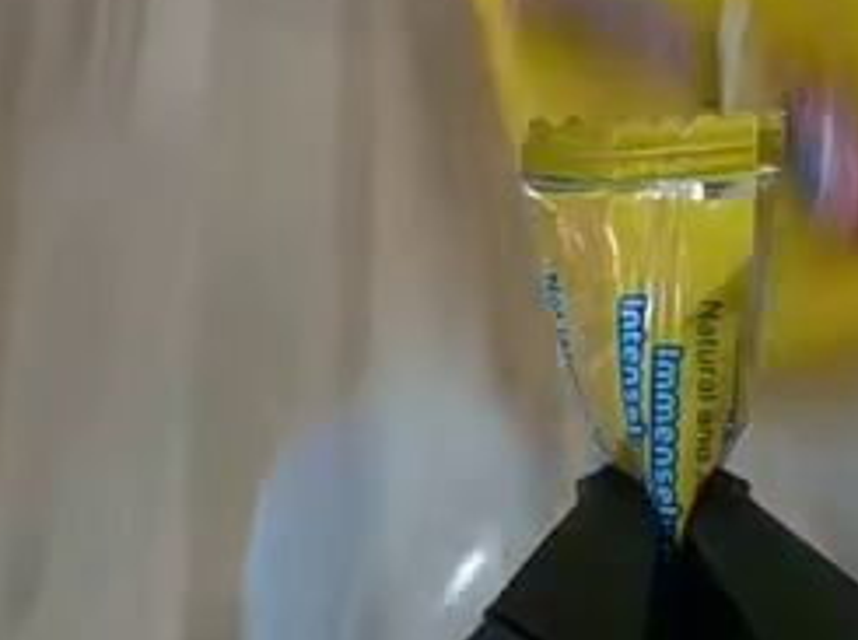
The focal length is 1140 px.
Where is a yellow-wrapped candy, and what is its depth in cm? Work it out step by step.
Position in the image: (646, 190)
Endpoints: (651, 124), (651, 491)
Span in pixels = 491 - 124 = 367 px
Physical span ≈ 3.3 cm
Depth = focal length × physical span / span in pixels = 1140 × 3.3 / 367 = 10.3 cm
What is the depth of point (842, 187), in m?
0.29
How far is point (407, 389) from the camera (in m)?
0.27
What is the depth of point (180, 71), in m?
0.30
